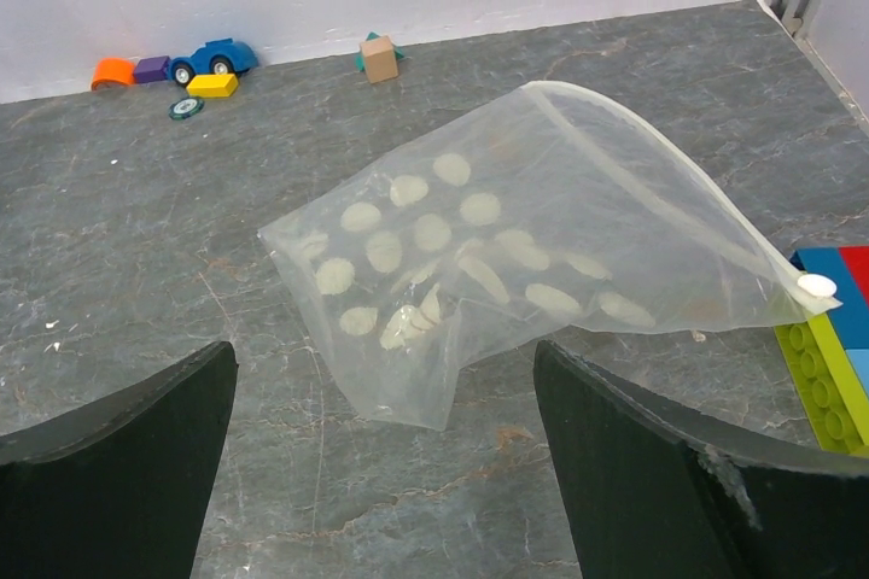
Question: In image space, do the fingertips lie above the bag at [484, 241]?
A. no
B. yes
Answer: A.

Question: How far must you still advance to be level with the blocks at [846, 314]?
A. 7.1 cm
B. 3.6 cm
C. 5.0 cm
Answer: A.

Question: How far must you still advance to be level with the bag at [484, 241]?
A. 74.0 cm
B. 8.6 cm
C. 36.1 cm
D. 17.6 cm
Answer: D.

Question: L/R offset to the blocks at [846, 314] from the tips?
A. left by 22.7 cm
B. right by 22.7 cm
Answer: B.

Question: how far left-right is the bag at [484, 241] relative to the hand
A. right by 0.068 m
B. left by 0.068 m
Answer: A.

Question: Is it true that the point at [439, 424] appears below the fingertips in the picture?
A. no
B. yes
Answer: B.

